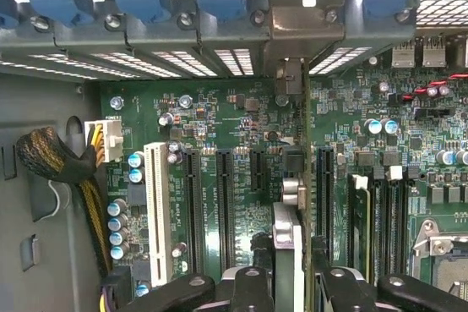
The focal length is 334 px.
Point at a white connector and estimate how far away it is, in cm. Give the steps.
Position in the image: (157, 202)
Endpoints: (147, 214), (169, 213)
Apparent size = √((169 - 147)² + (214 - 213)²) = 22 px
Real size ≈ 1.3 cm
Depth = focal length · real size / apparent size = 334 · 1.3 / 22 = 19.7 cm
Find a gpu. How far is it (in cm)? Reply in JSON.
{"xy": [287, 243], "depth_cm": 12.8}
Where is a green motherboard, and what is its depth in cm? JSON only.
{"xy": [246, 113], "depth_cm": 20.4}
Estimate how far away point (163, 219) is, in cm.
19.9
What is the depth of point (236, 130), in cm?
20.5
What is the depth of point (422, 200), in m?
0.21
